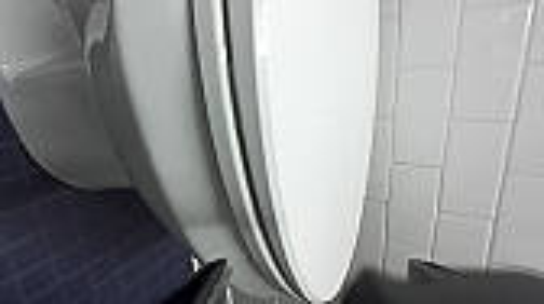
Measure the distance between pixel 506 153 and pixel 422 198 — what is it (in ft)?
0.471

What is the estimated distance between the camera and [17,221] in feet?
1.509

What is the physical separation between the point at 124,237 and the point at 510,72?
0.758m

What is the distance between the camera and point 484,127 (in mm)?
454

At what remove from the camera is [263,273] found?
266 millimetres

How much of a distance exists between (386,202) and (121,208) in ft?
1.784

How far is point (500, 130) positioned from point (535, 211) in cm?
13.7

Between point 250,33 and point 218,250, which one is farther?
point 218,250

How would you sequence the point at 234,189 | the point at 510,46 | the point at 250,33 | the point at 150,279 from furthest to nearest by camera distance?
the point at 150,279
the point at 510,46
the point at 234,189
the point at 250,33

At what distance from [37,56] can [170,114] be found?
40.4cm

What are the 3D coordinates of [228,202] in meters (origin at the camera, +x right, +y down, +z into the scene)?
(-0.030, 0.031, 0.216)

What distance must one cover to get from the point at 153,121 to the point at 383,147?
451 millimetres

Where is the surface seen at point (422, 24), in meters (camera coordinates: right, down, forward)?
(0.248, -0.218, 0.462)

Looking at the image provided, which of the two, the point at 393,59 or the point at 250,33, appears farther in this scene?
the point at 393,59

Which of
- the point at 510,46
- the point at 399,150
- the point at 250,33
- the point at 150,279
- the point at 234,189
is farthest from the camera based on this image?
the point at 150,279

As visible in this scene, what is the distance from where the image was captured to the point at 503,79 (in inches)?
16.87

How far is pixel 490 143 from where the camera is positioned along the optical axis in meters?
0.455

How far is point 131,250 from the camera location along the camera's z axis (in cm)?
64.2

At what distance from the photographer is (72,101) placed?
394 mm

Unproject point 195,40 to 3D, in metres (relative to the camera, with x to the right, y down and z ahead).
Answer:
(-0.041, -0.069, 0.166)

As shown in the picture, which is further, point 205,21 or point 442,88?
point 442,88

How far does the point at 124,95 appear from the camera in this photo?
19.1 centimetres

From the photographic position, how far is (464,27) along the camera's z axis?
0.437m
